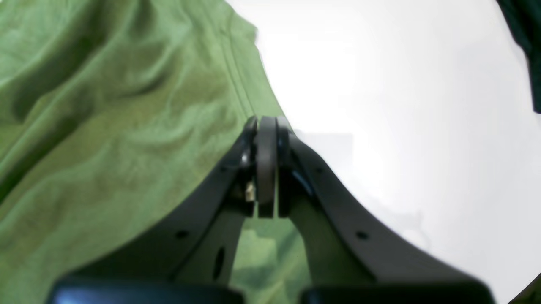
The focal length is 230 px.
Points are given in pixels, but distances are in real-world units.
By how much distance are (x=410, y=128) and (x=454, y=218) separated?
3.45 inches

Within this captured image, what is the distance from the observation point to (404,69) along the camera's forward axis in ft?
0.605

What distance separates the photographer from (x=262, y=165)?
89 mm

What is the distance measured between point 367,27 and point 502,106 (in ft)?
0.437

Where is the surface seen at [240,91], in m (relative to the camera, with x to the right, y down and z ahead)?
(-0.024, -0.047, 0.182)

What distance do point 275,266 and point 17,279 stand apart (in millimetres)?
214

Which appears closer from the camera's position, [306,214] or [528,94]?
[306,214]

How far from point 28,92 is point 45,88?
12 millimetres

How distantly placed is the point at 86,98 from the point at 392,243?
21.4 cm

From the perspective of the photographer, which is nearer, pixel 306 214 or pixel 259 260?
pixel 306 214

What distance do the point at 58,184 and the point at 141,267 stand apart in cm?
19.0

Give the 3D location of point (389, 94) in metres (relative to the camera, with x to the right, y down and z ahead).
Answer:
(0.096, -0.047, 0.186)

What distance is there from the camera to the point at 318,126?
18.6 cm

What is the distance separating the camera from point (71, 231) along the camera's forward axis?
0.185m

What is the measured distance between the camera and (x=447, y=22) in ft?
0.596

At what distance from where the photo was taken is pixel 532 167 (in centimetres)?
19.8

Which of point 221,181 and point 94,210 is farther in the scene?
point 94,210

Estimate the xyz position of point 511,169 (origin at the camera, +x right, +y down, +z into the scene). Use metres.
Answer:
(0.207, 0.015, 0.197)

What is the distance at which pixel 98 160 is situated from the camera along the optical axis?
0.177 metres

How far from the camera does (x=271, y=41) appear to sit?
0.179m

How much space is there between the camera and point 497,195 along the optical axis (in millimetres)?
198
